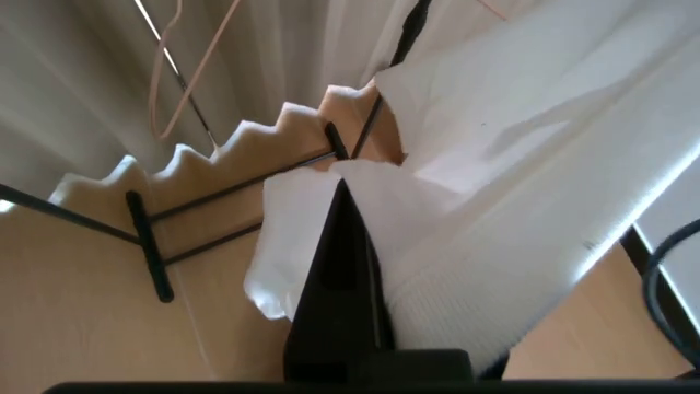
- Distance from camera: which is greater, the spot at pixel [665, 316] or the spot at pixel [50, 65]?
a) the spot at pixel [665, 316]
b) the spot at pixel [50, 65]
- a
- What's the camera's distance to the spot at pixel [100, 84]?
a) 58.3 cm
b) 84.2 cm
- b
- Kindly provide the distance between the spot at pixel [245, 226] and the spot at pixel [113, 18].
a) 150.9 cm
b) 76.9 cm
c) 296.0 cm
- b
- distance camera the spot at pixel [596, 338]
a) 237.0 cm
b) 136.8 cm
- b
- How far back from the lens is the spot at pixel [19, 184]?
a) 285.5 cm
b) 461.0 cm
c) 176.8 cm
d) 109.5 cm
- d
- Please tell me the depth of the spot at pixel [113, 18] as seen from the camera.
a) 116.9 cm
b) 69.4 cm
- b
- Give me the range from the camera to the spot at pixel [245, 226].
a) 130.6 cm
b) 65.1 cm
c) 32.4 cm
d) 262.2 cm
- a
